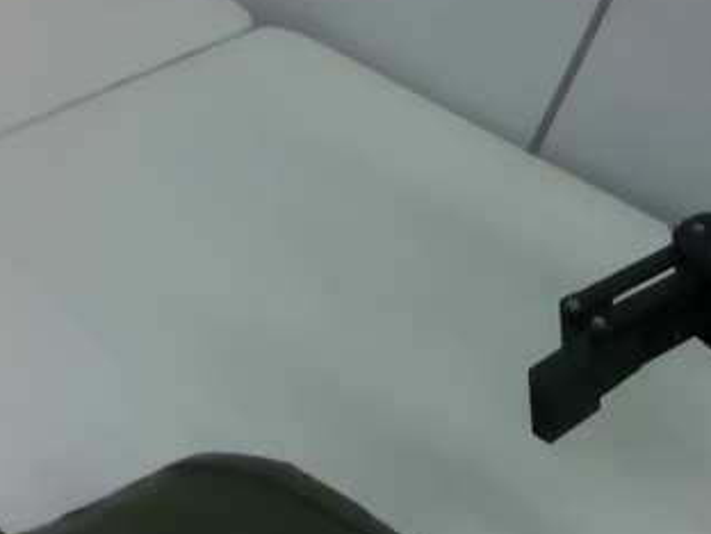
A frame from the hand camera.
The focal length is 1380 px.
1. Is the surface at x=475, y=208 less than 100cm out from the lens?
yes
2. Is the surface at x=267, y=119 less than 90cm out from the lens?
yes
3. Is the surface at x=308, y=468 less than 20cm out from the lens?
no
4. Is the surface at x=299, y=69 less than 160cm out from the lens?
yes
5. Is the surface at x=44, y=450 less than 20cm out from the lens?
no
